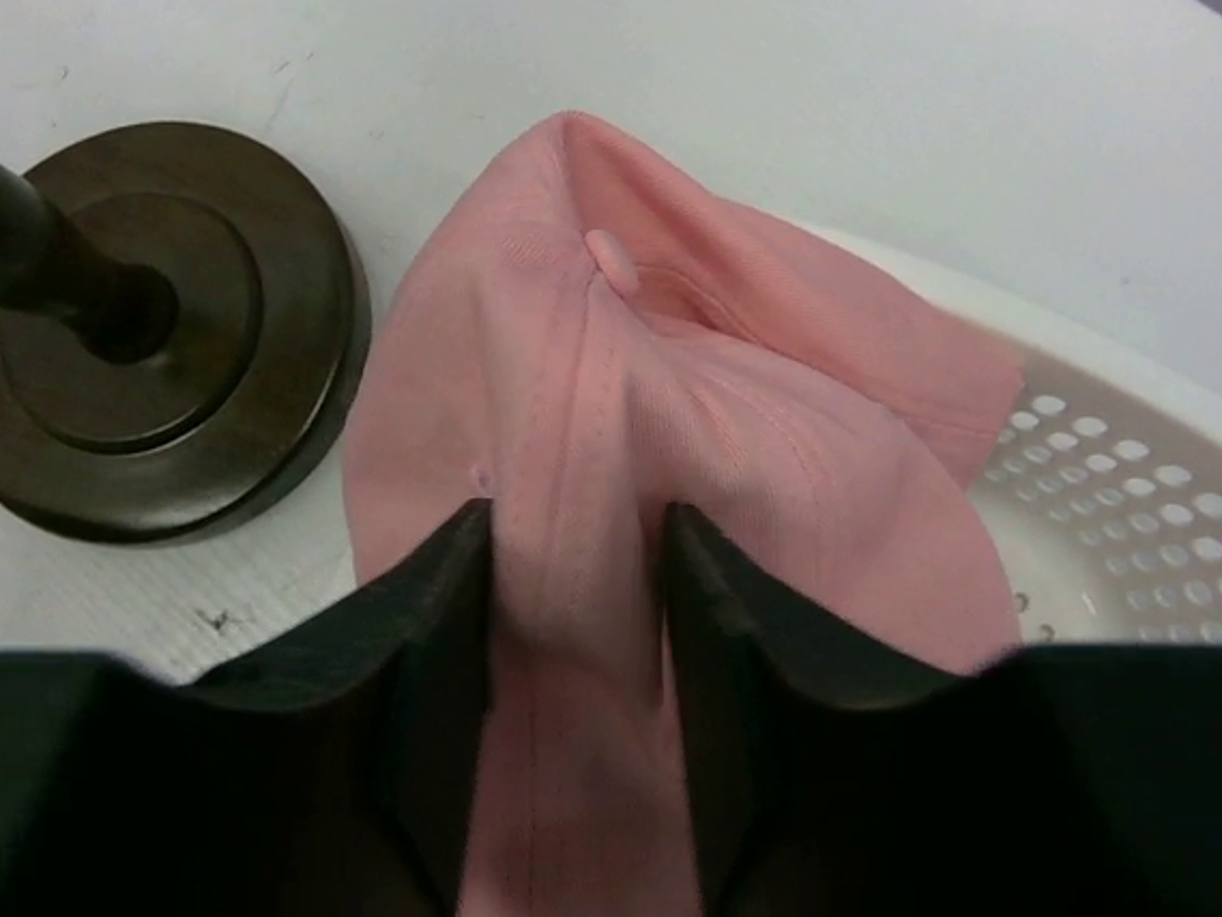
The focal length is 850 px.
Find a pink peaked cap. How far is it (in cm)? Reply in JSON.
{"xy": [613, 342], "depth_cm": 14.0}
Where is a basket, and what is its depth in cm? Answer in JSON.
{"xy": [1124, 492], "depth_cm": 23.1}
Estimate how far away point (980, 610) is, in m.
0.176
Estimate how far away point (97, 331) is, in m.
0.262
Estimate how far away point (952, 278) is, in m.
0.210
